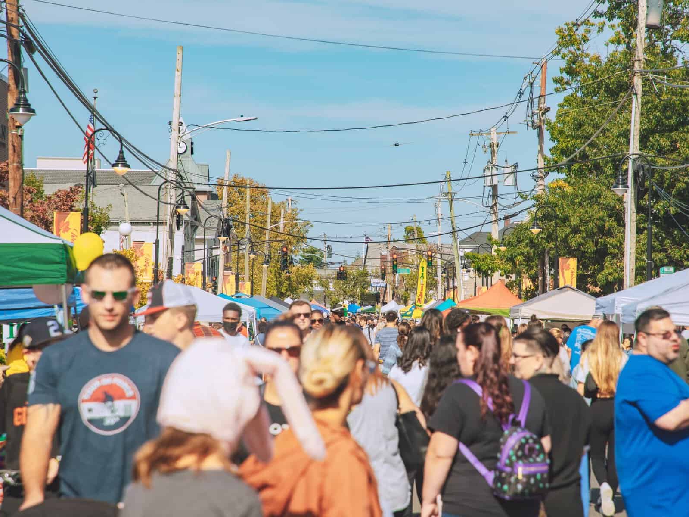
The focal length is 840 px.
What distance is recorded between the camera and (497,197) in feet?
145

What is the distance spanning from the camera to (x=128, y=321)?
164 inches

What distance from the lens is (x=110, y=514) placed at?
3.11 meters

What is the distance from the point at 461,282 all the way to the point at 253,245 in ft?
103

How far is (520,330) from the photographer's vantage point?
1375cm

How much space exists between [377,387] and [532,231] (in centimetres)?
2839

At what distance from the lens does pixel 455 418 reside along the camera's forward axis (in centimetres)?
450

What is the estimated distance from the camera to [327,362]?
2.78 m

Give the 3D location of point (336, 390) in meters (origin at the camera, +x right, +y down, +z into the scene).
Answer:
(-0.03, 0.44, 2.79)

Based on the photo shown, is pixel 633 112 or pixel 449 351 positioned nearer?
pixel 449 351

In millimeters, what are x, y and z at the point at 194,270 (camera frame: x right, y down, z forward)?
(-9051, 717, 50894)

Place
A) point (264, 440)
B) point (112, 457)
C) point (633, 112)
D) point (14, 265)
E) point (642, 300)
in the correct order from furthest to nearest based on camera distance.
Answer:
point (633, 112), point (642, 300), point (14, 265), point (112, 457), point (264, 440)

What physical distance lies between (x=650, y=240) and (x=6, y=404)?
23.0m

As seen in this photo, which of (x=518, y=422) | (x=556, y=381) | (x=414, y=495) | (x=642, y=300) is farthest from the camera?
(x=642, y=300)

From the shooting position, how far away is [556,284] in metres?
33.6

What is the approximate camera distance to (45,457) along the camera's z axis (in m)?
3.74

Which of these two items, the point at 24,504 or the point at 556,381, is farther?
the point at 556,381

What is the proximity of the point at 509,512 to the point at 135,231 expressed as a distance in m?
72.0

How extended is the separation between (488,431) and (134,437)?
1.86 m

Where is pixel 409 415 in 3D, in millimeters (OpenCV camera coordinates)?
(407, 989, 5295)

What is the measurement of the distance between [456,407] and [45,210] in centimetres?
3869

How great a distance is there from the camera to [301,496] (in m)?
2.65

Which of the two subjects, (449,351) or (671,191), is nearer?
(449,351)
